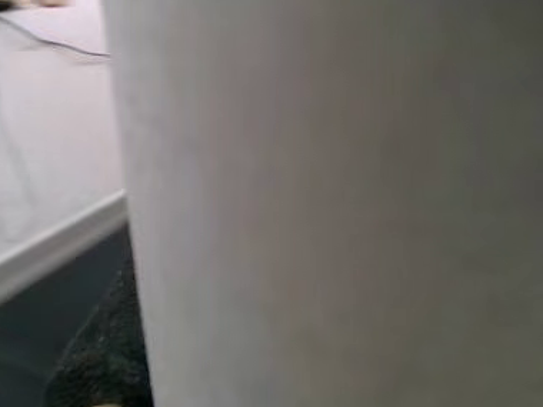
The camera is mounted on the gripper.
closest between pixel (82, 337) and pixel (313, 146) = pixel (313, 146)
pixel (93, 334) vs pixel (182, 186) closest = pixel (182, 186)
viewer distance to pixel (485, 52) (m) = 0.038
